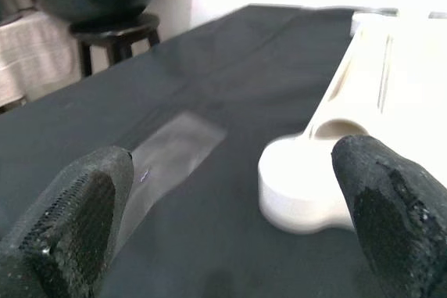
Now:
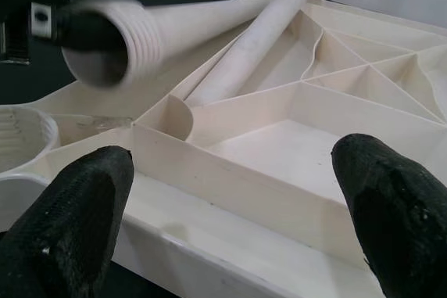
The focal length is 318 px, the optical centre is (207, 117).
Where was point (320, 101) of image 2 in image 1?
out of view
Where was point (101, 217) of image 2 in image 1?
on the gripper
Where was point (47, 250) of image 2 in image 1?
on the gripper
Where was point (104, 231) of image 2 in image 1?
on the gripper
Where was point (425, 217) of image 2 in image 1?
on the gripper
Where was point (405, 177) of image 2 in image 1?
on the gripper
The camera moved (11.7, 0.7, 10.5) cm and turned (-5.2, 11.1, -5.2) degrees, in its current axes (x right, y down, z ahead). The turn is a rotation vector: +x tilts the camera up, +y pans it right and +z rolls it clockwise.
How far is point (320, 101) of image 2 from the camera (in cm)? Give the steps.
Match in image 1: out of view, so can't triangulate
Depth by eye: about 24.2 cm
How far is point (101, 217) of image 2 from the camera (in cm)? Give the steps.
Match in image 1: it moves with the camera, so can't triangulate
Depth by eye: about 7.5 cm
